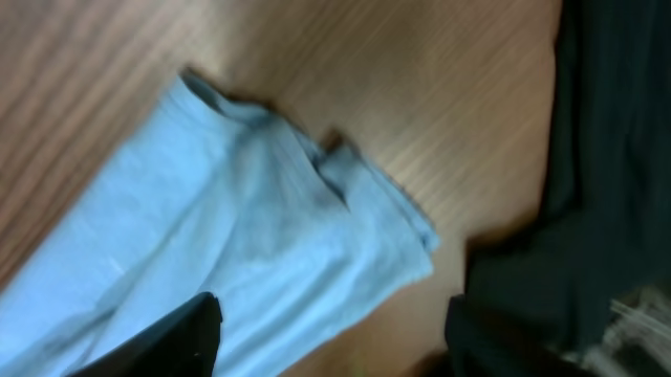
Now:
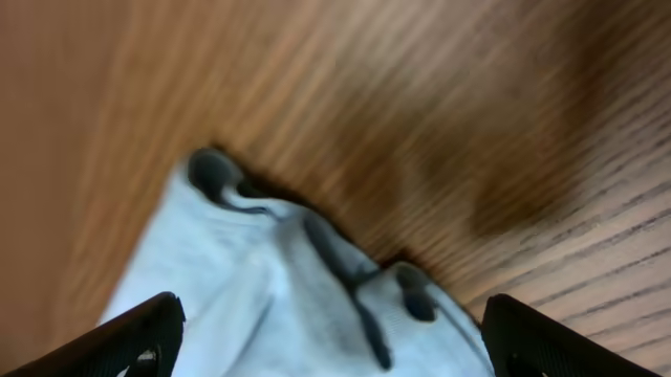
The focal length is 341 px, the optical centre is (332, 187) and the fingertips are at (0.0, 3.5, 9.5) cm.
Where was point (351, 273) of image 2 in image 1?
[308, 160]
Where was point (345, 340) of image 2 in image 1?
[320, 200]
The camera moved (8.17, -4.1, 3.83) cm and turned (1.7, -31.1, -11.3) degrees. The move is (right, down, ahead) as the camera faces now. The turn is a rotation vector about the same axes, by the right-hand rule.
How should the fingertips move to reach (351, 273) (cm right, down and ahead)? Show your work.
In image 1: (308, 160)
Lens distortion: small
With the camera's turn undone = (308, 160) rotated by (-1.7, 31.1, 11.3) degrees = (511, 183)
Parallax in x = 511 - 351 = 160 px
Pixels from centre = 511 - 332 = 179 px
Depth = (focal length * move right - pixels from centre * move ahead) / parallax = (341 * 8.17 - 179 * 3.83) / 160 = (2785.97 - 685.57) / 160 = 2100.4 / 160 = 13.1 cm
Right of the camera = (x - centre x) * depth / focal length = (351 - 332) * 13.1 / 341 = 0.7 cm
Down from the camera = (y - centre y) * depth / focal length = (273 - 187) * 13.1 / 341 = 3.3 cm
Offset = (right, down, depth) - fingertips = (0.7, 3.3, 13.1) - (0.0, 3.5, 9.5) = (0.7, -0.2, 3.6) cm
Between the fingers? no
